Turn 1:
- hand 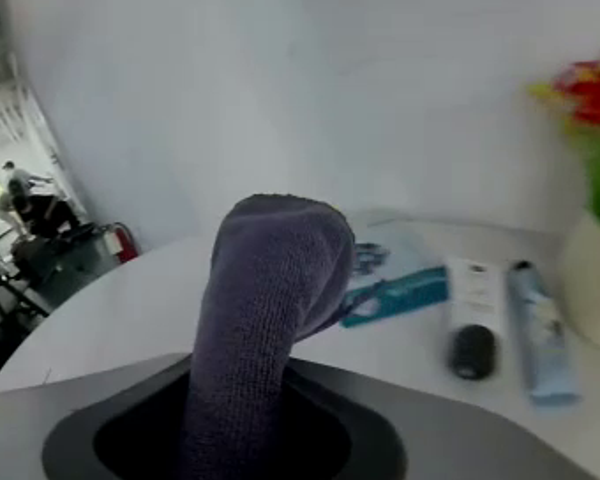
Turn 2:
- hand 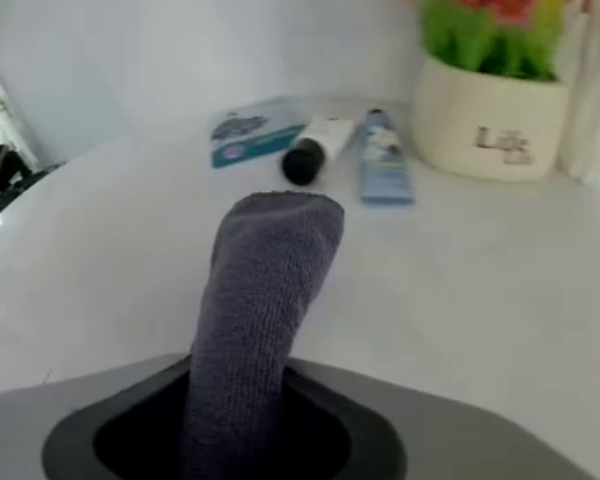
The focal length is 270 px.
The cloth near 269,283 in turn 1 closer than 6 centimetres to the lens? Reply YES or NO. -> NO
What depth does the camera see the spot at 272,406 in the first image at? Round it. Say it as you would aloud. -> eight centimetres
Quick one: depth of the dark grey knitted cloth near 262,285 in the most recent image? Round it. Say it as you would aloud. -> nine centimetres
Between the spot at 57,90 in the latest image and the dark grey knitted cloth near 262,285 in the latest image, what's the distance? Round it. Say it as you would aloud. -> one hundred twenty-six centimetres
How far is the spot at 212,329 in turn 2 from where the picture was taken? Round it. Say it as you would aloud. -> eight centimetres
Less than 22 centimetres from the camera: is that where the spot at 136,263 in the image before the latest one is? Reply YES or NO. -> NO
